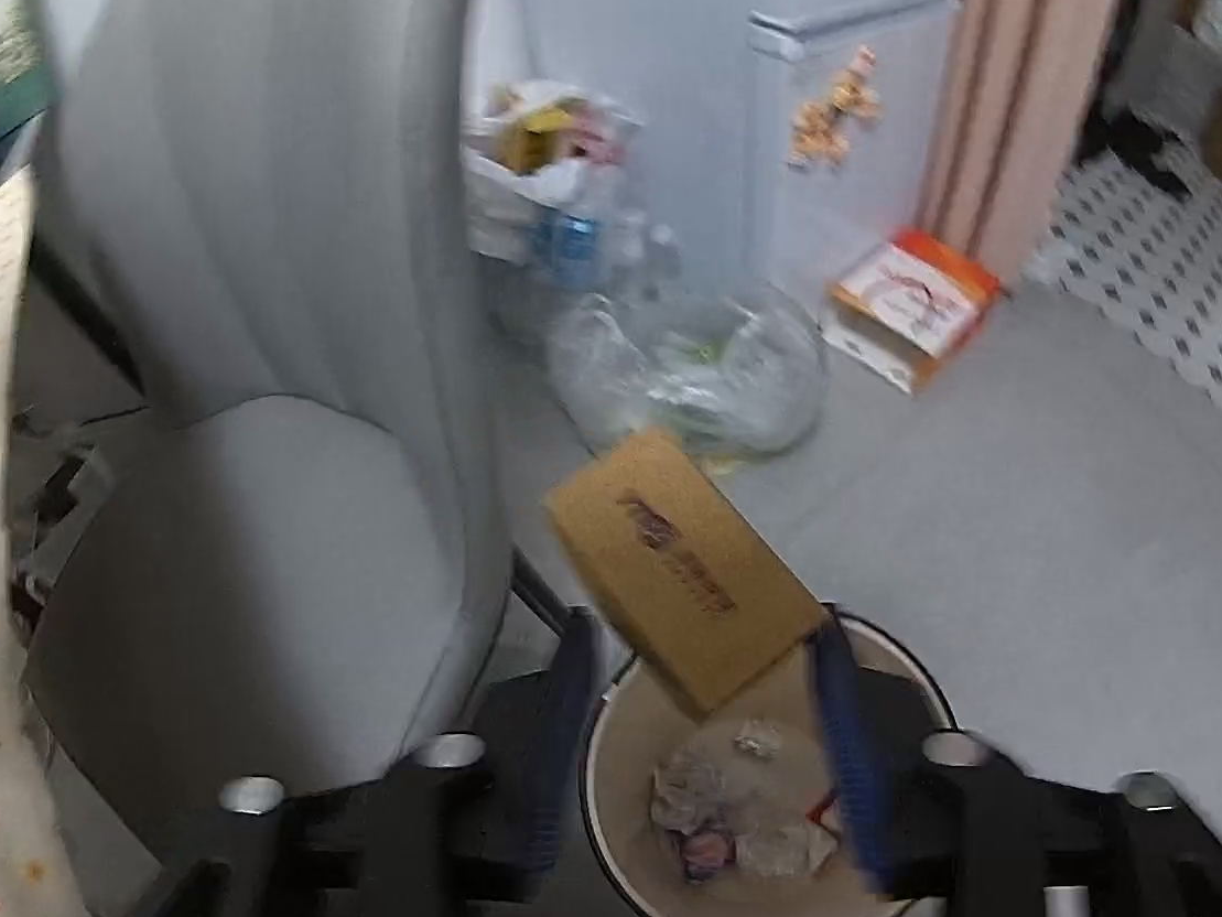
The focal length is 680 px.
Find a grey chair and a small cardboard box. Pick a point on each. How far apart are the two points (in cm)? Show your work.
Grey chair: pixel (260, 278), depth ≈ 44.7 cm
Small cardboard box: pixel (684, 567), depth ≈ 10.8 cm
Offset in the image plane ≈ 38.2 cm
Depth offset = 44.7 - 10.8 = 33.9 cm
Straight-line distance = √(offset in the image plane² + depth offset²) = √(38.2² + 33.9²) = 51.1 cm
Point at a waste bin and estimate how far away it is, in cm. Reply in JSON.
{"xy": [765, 905], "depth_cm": 50.2}
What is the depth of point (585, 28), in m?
0.858
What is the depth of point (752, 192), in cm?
85.8
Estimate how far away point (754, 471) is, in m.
1.004
